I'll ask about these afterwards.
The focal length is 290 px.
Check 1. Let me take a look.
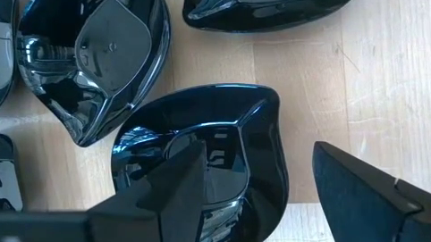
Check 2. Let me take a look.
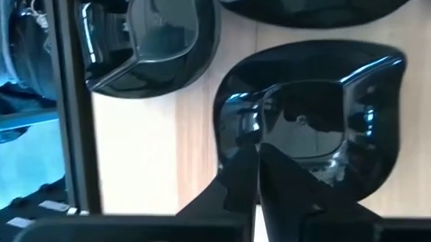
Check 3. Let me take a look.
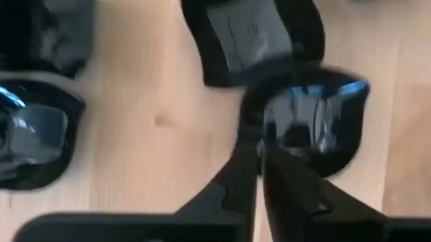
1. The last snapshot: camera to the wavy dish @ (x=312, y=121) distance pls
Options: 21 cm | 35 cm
21 cm
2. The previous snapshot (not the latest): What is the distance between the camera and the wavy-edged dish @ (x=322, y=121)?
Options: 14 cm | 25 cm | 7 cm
14 cm
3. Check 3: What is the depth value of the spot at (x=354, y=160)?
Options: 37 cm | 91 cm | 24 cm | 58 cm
24 cm
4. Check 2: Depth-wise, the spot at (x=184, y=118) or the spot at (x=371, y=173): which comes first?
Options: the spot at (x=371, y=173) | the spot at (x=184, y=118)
the spot at (x=371, y=173)
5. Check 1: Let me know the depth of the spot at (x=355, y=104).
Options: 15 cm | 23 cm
15 cm
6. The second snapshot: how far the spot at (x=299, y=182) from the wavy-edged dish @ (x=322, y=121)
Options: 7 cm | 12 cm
7 cm
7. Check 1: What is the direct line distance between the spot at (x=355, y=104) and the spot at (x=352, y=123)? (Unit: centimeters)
1 cm
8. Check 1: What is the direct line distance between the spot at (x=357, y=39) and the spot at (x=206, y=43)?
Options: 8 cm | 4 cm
8 cm
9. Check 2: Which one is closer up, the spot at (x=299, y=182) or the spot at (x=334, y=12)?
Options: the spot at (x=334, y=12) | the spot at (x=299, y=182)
the spot at (x=299, y=182)
